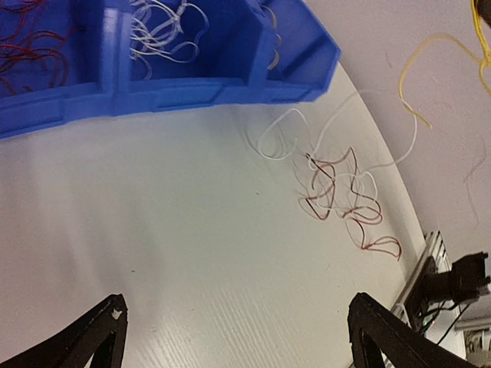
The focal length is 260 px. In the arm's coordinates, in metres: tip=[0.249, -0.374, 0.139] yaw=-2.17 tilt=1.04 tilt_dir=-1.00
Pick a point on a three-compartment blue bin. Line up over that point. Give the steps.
Three-compartment blue bin: at (115, 74)
Going straight down, the gripper lands at: (150, 304)
Gap right in the image ≈ -0.072 m
Gap up in the image ≈ 0.155 m
Image right, in the arm's axes = (cos(yaw), sin(yaw)) = (cos(-2.17), sin(-2.17)) = (-0.564, -0.826)
Image up, in the arm's axes = (-sin(yaw), cos(yaw)) = (0.826, -0.564)
Move = gap right · image right + gap up · image up = -0.072 · (-0.564, -0.826) + 0.155 · (0.826, -0.564) = (0.169, -0.028) m
Target = tip + move = (0.249, -0.374) + (0.169, -0.028) = (0.418, -0.402) m
Distance to move = √(0.169² + (-0.028)²) = 0.171 m
Lined up to begin with (within 0.02 m)? 0.171 ≥ 0.02, so no
